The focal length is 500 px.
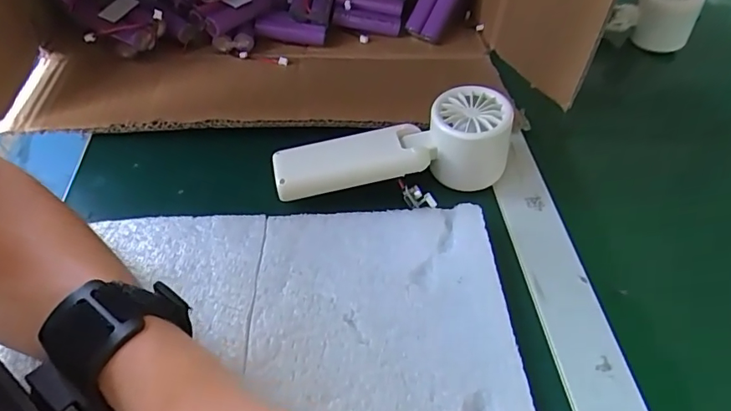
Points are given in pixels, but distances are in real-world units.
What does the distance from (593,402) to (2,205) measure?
0.321m

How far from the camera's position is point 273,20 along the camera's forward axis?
45.7cm

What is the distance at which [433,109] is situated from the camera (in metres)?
0.346

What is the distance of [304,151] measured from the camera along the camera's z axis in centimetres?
35.0

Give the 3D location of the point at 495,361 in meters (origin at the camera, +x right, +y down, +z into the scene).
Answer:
(0.069, 0.083, 0.265)

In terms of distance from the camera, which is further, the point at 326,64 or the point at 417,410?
the point at 326,64

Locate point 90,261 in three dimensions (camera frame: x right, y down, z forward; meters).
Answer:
(-0.135, 0.027, 0.246)

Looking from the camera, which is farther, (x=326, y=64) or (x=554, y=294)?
(x=326, y=64)

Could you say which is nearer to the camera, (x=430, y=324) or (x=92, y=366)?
(x=92, y=366)

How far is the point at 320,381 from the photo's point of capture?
259mm

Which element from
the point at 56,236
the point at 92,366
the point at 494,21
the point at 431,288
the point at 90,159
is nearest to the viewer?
the point at 92,366

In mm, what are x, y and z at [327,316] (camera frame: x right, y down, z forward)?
(-21, 62, 280)

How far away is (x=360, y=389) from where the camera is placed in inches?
10.15

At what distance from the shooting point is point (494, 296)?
0.944 feet

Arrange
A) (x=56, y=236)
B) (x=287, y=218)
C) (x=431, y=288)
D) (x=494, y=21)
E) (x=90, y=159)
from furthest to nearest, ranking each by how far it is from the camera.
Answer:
(x=494, y=21) > (x=90, y=159) > (x=287, y=218) > (x=431, y=288) > (x=56, y=236)

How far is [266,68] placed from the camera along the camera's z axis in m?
0.439

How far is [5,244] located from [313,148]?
0.187 m

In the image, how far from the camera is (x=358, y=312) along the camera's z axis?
0.283 meters

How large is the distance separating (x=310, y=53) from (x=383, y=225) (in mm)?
215

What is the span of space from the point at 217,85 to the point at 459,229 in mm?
232

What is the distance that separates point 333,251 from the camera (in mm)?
309

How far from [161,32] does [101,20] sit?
0.047 meters

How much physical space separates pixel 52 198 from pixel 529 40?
44.2 centimetres
